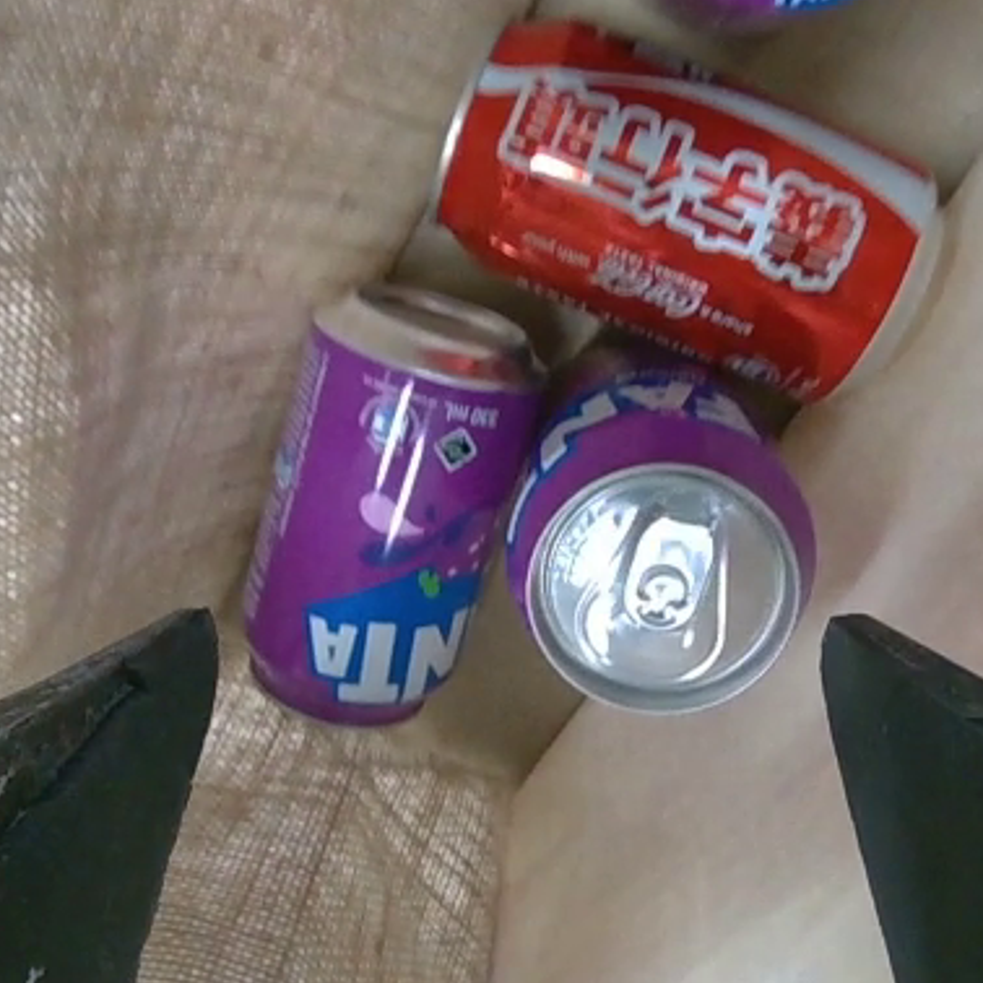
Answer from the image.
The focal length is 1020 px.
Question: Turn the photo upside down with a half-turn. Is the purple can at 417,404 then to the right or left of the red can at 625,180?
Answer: Right

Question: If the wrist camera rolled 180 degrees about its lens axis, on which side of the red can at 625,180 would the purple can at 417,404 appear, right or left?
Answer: Right

